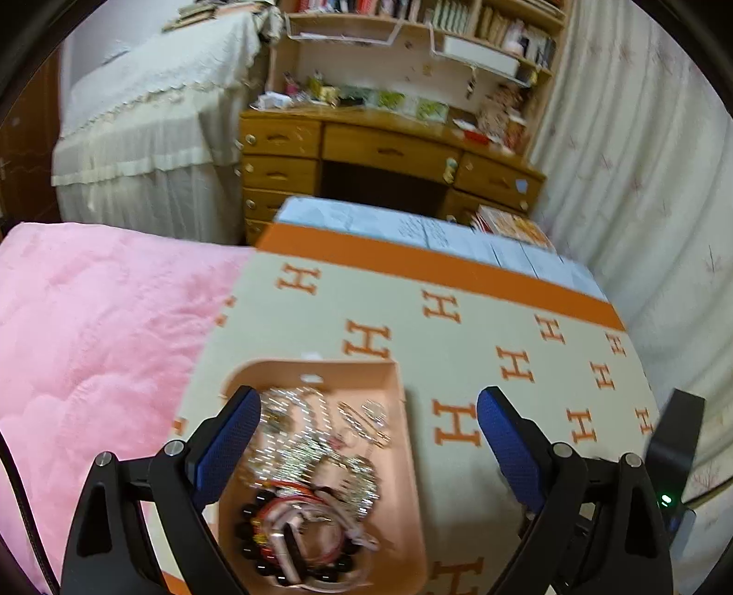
What depth does the camera see point 354,454 at?
a. 200 mm
b. 68 mm
c. 344 mm
d. 117 mm
a. 200 mm
What depth does the camera see point 319,96 at?
a. 1090 mm
b. 5229 mm
c. 2387 mm
a. 1090 mm
What depth does the camera see point 150,360 at?
a. 198 mm
b. 65 mm
c. 113 mm
d. 347 mm
d. 347 mm
What depth does the camera see point 251,412 at?
a. 56 mm
b. 98 mm
b. 98 mm
